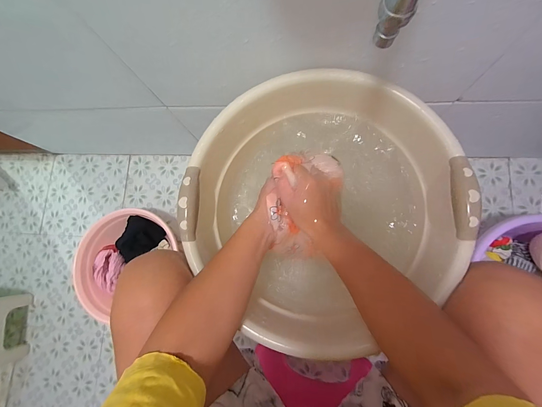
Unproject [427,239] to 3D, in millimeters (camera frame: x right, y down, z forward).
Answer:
(250, 58, 409)

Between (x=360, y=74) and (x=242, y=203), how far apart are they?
1.038ft

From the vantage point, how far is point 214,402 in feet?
1.097

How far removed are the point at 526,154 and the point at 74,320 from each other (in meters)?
1.519

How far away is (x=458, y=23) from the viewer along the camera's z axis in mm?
331

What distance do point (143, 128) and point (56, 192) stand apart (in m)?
0.390

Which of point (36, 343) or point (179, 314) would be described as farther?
point (36, 343)

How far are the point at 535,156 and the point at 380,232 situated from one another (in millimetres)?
666

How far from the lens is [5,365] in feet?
2.841

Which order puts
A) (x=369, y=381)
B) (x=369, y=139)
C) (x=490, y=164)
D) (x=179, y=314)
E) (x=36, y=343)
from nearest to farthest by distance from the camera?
(x=179, y=314), (x=369, y=381), (x=369, y=139), (x=490, y=164), (x=36, y=343)

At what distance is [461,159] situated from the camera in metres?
0.359

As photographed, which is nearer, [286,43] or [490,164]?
[286,43]

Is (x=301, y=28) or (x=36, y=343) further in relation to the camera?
(x=36, y=343)

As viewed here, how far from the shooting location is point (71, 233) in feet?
2.962

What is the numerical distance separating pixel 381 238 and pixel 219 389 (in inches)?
13.34

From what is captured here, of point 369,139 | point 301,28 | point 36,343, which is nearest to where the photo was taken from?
point 301,28

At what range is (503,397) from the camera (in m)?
0.204

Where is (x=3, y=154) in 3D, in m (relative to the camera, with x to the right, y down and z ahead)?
(-1.046, -0.190, 1.001)

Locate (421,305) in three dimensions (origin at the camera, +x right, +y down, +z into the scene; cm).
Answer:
(16.3, 11.0, 27.6)

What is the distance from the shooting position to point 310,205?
362mm

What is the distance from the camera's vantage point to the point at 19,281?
0.927 m

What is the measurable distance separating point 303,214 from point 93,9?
411mm

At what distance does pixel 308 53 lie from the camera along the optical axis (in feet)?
1.294
